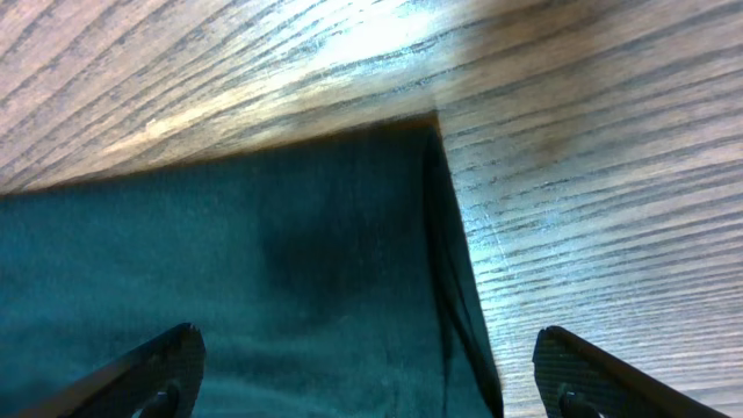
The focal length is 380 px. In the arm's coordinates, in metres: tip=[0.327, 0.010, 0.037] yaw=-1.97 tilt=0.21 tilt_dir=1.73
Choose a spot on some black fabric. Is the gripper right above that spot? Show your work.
Black fabric: at (290, 245)
Spot straight below the gripper: (389, 247)
Error right in the image ~ -0.036 m
Error up in the image ~ -0.004 m
Image right, in the arm's axes = (cos(yaw), sin(yaw)) = (cos(-1.97), sin(-1.97)) = (-0.389, -0.921)
Image up, in the arm's axes = (-sin(yaw), cos(yaw)) = (0.921, -0.389)
Move = error right * image right + error up * image up = -0.036 * (-0.389, -0.921) + (-0.004) * (0.921, -0.389) = (0.010, 0.035) m
Target = tip + move = (0.327, 0.010) + (0.010, 0.035) = (0.337, 0.045) m
Distance to move = sqrt(0.010**2 + 0.035**2) = 0.036 m
Lined up (within 0.02 m)? 0.036 >= 0.02, so no
